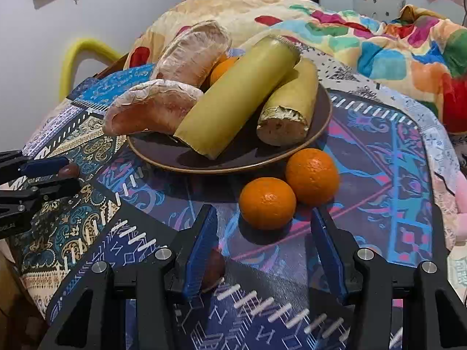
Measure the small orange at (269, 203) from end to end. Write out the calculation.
True size ≈ 3.2 cm
Endpoints: (239, 203), (296, 203)
Size in the image = 296 - 239 = 57 px
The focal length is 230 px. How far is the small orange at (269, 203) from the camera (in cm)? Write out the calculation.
Distance from the camera = focal length * true size / size in the image = 230 * 3.2 / 57 = 12.9 cm
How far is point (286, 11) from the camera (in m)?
0.642
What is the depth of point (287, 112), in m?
0.142
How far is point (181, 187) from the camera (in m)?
0.156
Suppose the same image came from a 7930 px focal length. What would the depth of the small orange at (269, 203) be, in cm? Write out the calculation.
Distance from the camera = focal length * true size / size in the image = 7930 * 3.2 / 57 = 445.2 cm
